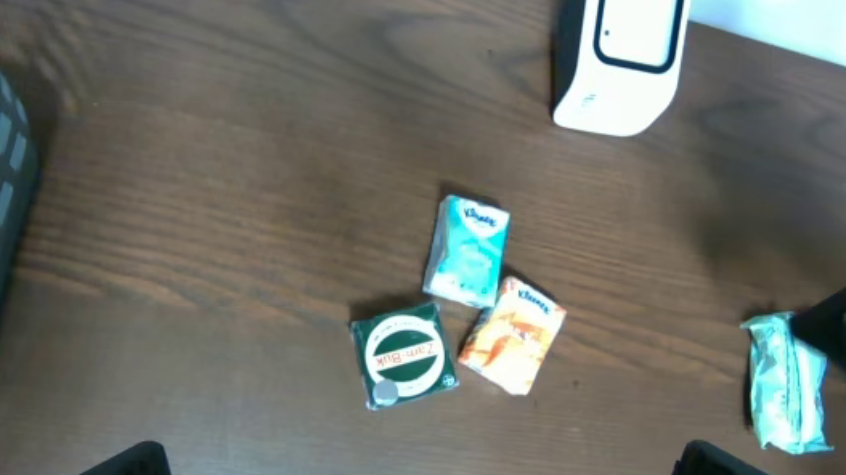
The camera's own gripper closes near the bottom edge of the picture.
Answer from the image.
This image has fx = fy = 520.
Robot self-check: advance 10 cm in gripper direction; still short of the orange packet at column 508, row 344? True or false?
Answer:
true
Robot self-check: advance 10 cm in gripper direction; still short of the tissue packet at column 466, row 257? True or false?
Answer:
true
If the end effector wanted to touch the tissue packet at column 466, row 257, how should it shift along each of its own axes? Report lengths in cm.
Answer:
3.4 cm right / 7.3 cm down / 27.6 cm forward
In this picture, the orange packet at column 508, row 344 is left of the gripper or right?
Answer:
right
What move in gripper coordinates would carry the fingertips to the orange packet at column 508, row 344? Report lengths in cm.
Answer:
6.4 cm right / 12.8 cm down / 24.7 cm forward
